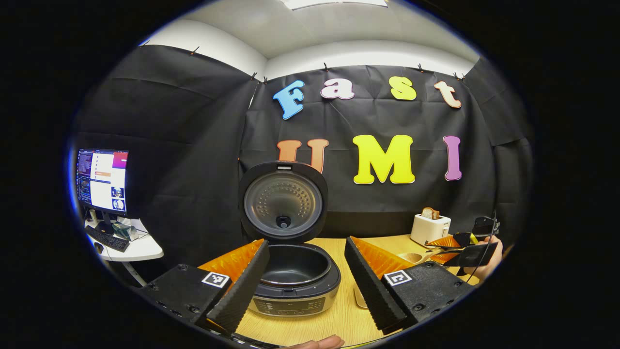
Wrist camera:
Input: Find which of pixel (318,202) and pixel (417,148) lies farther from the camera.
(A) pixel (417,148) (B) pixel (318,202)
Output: A
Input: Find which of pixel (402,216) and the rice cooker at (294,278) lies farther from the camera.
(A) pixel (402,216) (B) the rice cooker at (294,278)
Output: A
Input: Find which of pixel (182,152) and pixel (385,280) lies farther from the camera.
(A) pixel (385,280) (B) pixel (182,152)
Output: B
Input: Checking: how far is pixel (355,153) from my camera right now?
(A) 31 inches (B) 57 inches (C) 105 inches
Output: A
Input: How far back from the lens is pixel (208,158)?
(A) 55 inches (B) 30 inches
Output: B
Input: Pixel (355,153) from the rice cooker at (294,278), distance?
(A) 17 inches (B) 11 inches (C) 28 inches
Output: C
